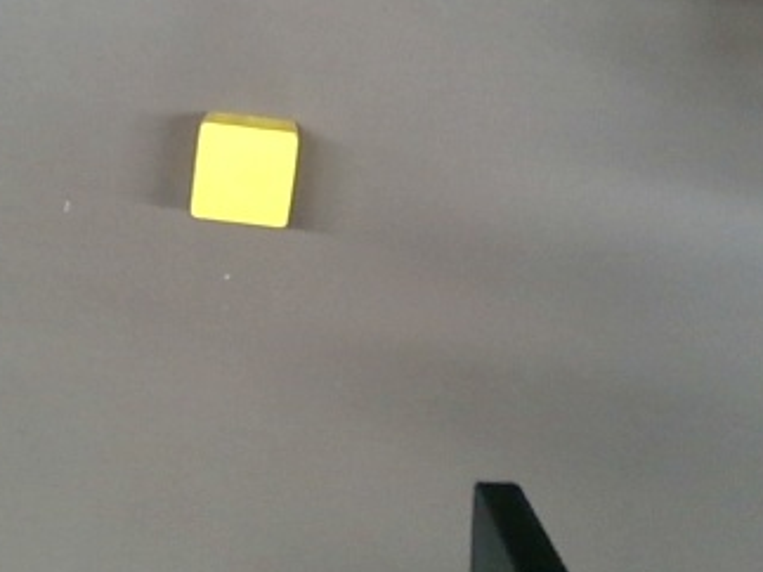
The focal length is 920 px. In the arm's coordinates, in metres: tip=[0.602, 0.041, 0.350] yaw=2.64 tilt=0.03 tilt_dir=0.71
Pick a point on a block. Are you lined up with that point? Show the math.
Block: at (246, 173)
Going straight down, the gripper lands at: (252, 203)
Error right in the image: about -0.002 m
Error up in the image: about 0.015 m
Image right, in the arm's axes = (cos(yaw), sin(yaw)) = (cos(2.64), sin(2.64)) = (-0.877, 0.481)
Image up, in the arm's axes = (-sin(yaw), cos(yaw)) = (-0.481, -0.877)
Move = error right * image right + error up * image up = -0.002 * (-0.877, 0.481) + 0.015 * (-0.481, -0.877) = (-0.005, -0.014) m
Target = tip + move = (0.602, 0.041) + (-0.005, -0.014) = (0.597, 0.027) m
Distance to move = sqrt((-0.005)^2 + (-0.014)^2) = 0.015 m
Lined up (within 0.02 m)? 0.015 < 0.02, so yes
